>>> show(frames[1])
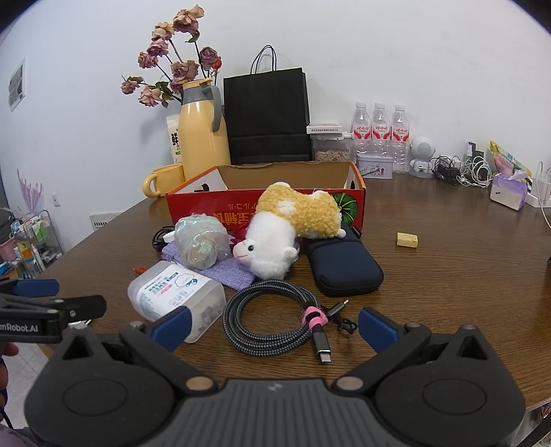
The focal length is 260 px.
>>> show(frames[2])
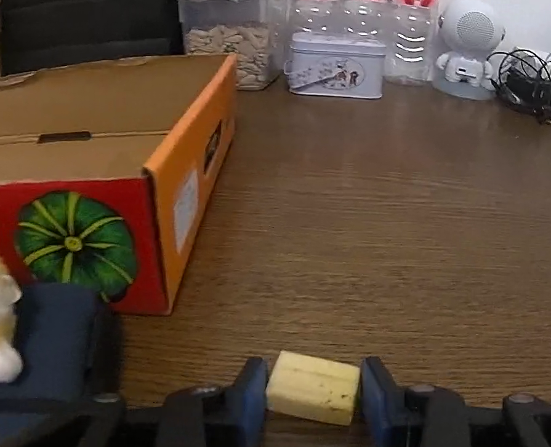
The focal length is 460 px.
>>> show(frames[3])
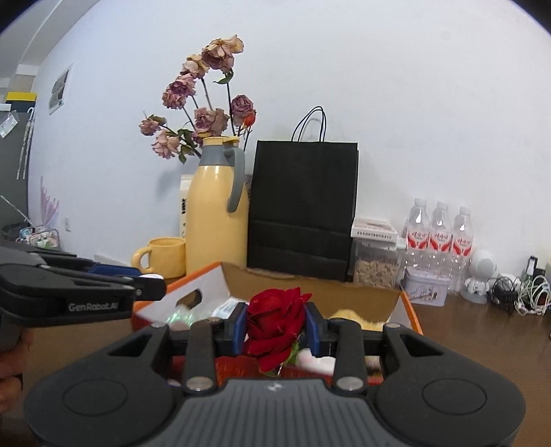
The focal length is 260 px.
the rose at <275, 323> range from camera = 12 centimetres
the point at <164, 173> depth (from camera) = 85 centimetres
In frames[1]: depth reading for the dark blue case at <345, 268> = 26 centimetres
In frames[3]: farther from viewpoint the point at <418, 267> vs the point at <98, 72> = the point at <98, 72>
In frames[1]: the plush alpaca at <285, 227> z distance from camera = 28 centimetres
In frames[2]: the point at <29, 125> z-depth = 39 centimetres
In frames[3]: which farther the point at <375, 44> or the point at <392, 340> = the point at <375, 44>
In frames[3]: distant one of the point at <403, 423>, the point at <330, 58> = the point at <330, 58>
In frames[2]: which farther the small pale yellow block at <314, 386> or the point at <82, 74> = the point at <82, 74>
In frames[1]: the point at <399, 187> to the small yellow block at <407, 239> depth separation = 26 centimetres
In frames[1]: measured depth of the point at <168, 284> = 23 centimetres
